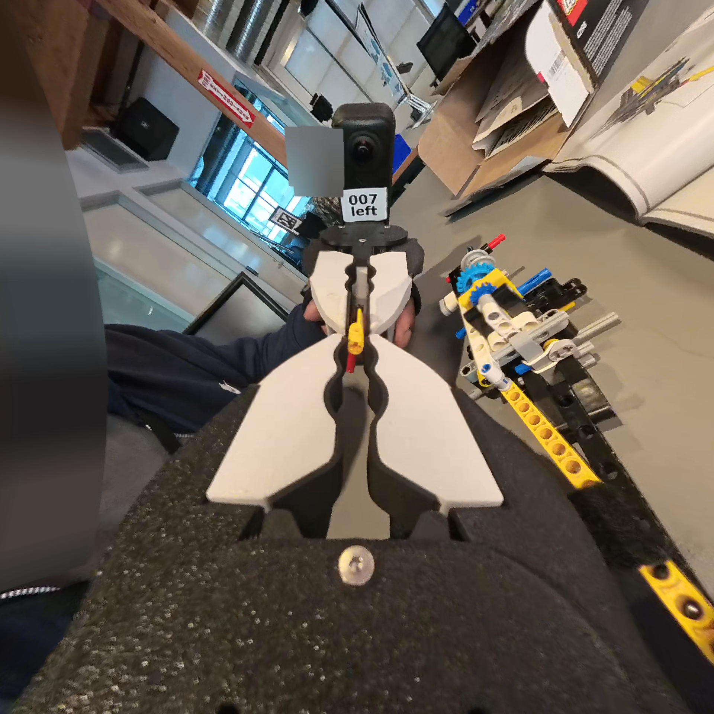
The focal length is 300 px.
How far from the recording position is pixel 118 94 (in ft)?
10.996

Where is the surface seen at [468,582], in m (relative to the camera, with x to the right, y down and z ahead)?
(0.018, 0.036, 0.048)

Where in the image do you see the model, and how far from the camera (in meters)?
(514, 336), 0.141 meters

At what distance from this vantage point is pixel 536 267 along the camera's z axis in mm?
211

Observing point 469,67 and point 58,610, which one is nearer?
point 58,610

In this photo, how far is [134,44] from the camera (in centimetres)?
311.2

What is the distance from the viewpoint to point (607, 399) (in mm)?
131

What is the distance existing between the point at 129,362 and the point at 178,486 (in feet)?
1.077

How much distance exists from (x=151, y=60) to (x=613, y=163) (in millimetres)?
5068

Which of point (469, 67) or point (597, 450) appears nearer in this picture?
point (597, 450)

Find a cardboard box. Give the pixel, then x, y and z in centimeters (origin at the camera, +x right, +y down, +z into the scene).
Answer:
(483, 127), at (16.1, -29.2, 38.1)

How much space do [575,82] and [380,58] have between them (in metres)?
2.114

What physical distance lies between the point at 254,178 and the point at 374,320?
5.472 m

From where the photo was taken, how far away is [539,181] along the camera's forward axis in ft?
0.886

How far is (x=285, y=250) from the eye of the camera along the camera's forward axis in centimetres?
380.7

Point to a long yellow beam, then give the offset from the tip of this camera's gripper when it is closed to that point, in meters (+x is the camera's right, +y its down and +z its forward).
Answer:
(548,436), offset (0.079, 0.041, -0.021)

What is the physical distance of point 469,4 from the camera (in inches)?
129.61

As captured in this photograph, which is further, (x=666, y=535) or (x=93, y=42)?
(x=93, y=42)

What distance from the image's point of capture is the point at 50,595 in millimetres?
187

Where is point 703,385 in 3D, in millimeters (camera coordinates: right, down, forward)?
(126, 10, 109)
